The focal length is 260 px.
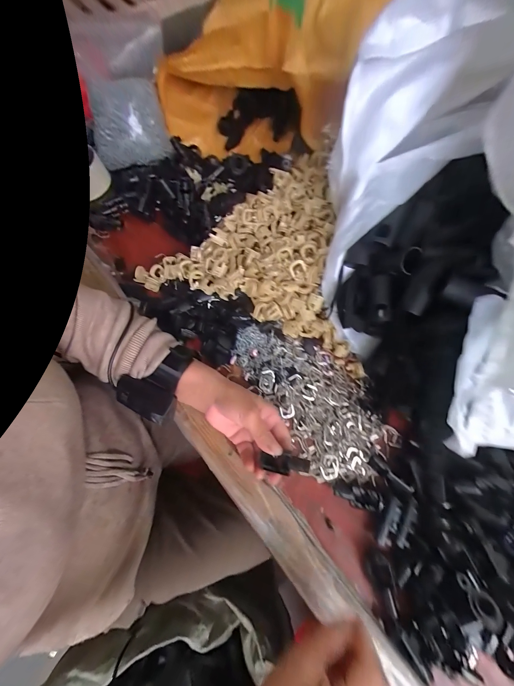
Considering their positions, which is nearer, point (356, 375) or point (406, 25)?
point (406, 25)

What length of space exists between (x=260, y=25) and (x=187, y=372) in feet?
1.534

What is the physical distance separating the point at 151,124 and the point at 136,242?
0.667ft

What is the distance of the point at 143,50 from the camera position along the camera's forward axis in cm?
45.1

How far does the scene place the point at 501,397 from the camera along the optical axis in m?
0.255

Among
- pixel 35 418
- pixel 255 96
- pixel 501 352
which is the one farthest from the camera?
pixel 255 96

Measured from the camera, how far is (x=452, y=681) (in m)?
0.275

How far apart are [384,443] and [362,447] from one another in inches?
1.38

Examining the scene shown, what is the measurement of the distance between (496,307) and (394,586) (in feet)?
1.031

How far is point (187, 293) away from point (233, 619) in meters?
0.521

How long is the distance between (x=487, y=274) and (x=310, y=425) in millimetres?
269

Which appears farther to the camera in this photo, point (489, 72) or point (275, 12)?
point (275, 12)

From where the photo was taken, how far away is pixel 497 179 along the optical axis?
0.249 m

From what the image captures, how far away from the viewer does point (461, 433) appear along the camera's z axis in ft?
0.856

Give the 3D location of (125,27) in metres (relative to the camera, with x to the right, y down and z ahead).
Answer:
(-0.225, -0.537, 0.447)

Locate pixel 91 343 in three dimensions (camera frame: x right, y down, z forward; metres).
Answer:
(-0.194, 0.001, 0.307)

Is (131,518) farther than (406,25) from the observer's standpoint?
Yes

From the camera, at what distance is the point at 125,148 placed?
0.450 m

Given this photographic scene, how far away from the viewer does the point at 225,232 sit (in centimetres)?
39.3

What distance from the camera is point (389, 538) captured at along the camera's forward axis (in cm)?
30.3

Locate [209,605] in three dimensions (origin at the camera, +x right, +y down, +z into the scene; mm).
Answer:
(-77, 424, 425)

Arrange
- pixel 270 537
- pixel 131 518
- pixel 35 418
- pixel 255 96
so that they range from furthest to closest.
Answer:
1. pixel 255 96
2. pixel 131 518
3. pixel 270 537
4. pixel 35 418

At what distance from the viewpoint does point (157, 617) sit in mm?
400
